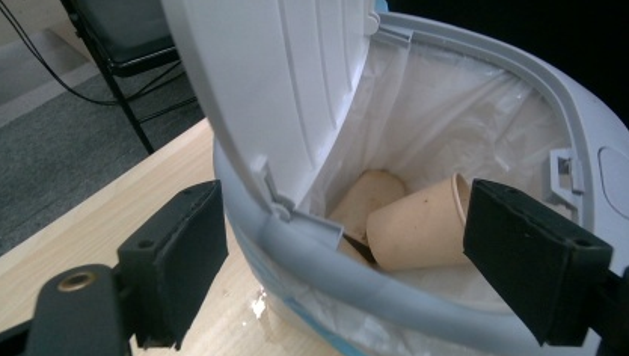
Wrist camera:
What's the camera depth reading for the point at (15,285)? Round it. 13 inches
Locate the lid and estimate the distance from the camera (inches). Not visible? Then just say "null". (282,88), 5 inches
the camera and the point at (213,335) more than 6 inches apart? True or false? true
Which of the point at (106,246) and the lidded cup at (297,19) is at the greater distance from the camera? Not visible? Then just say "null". null
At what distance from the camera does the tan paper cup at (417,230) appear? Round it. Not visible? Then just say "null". 10 inches
